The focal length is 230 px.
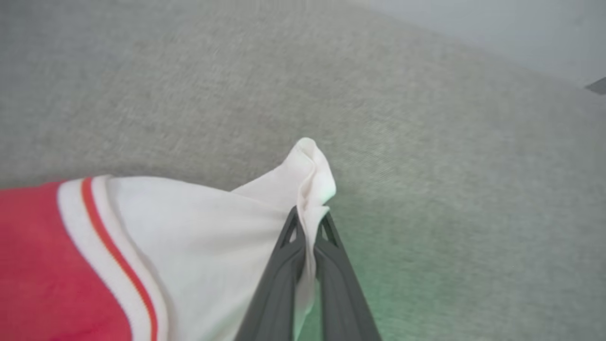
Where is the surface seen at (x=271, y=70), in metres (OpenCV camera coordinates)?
(-0.018, -0.058, 0.138)

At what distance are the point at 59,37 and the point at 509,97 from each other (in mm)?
285

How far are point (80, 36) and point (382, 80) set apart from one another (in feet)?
0.598

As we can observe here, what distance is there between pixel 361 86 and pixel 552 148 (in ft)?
0.429

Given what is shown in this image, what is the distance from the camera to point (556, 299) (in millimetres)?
120

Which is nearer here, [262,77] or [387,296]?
[387,296]

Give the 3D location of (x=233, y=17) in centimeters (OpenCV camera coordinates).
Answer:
(-4.4, -9.7, 14.9)

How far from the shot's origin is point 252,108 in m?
0.129

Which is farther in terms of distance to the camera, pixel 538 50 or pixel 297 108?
pixel 538 50

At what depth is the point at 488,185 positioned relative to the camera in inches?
5.21

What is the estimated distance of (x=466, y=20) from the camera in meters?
0.281

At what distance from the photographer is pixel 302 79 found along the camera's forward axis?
139 mm

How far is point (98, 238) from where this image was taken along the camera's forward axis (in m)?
0.098

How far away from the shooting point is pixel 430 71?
6.04 inches

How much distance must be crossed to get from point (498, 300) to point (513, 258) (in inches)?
0.94

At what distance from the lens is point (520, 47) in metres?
0.293

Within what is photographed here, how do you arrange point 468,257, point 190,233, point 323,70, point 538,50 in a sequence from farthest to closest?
point 538,50, point 323,70, point 468,257, point 190,233

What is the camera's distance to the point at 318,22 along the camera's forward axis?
0.156m

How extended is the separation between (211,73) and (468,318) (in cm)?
18.5

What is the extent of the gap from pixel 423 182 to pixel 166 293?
132 millimetres

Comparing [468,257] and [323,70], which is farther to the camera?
[323,70]

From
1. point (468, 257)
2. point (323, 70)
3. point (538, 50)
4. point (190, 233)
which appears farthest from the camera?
point (538, 50)

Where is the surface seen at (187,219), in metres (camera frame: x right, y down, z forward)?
(-0.049, 0.021, 0.100)
